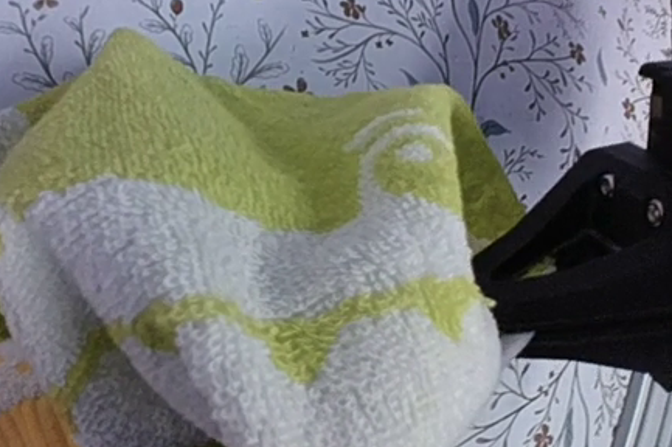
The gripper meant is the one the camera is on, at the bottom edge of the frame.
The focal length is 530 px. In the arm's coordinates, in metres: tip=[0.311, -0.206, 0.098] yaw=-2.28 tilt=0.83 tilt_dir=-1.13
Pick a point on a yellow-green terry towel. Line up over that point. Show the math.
Yellow-green terry towel: at (162, 275)
Where the gripper would land: (312, 427)
Offset right in the picture ≈ -0.033 m
Offset up in the picture ≈ 0.027 m
Picture right, in the arm's axes = (cos(yaw), sin(yaw)) = (cos(-2.28), sin(-2.28)) = (-0.651, -0.759)
Picture up, in the arm's axes = (-sin(yaw), cos(yaw)) = (0.759, -0.651)
Move = offset right × picture right + offset up × picture up = -0.033 × (-0.651, -0.759) + 0.027 × (0.759, -0.651) = (0.042, 0.007) m
New position = tip + move = (0.311, -0.206) + (0.042, 0.007) = (0.353, -0.199) m
Distance to move = √(0.042² + 0.007²) = 0.043 m
Lined up before the move (within 0.02 m)? 0.043 ≥ 0.02, so no
